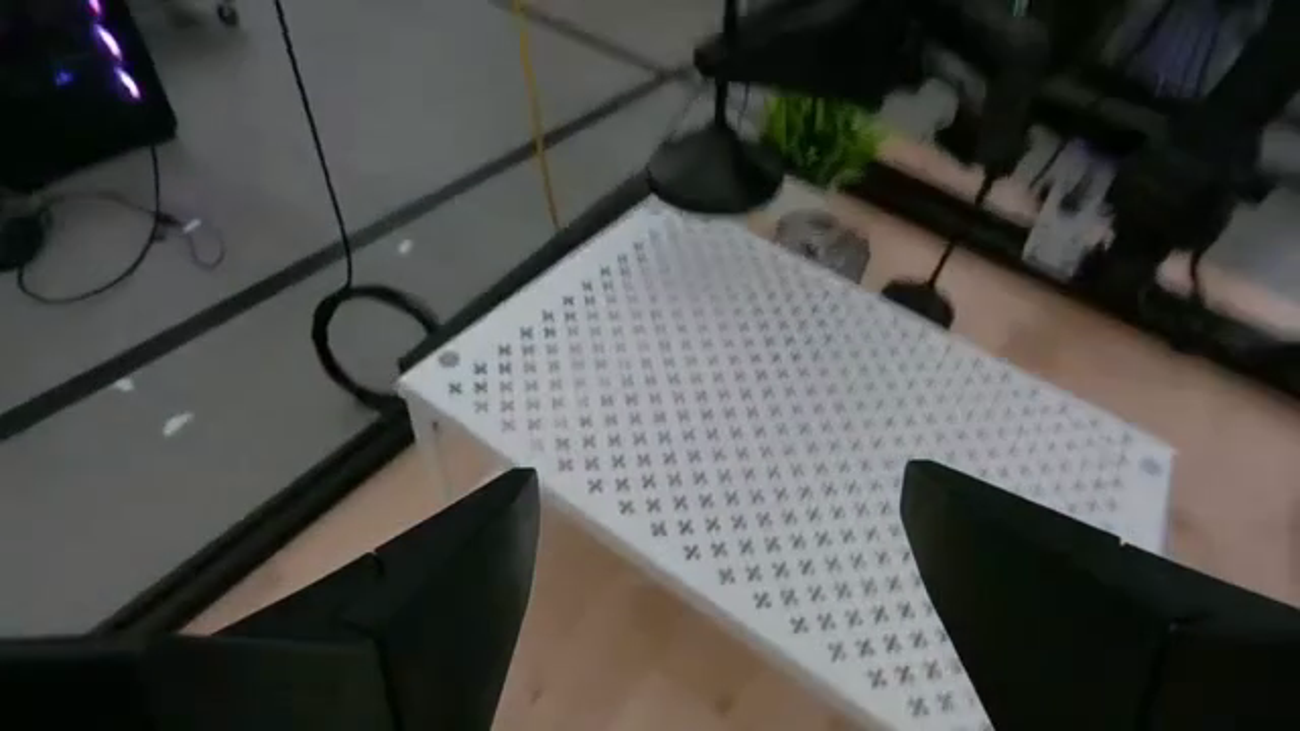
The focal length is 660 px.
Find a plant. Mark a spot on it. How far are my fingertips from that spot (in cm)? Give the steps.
Where the fingertips would meet: pixel (716, 488), depth ≈ 11.0 cm
Plant: pixel (819, 130), depth ≈ 55.3 cm
Ahead = object depth − fingertip depth = 55.3 − 11.0 = 44.3 cm
Right of the fingertips ≈ 12.8 cm
Down from the fingertips ≈ -22.4 cm
Total distance = √(ahead² + right² + down²) = √(44.3² + 12.8² + (-22.4)²) = 51.3 cm
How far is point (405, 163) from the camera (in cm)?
210.9
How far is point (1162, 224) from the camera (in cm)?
58.5
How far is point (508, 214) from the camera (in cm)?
199.8
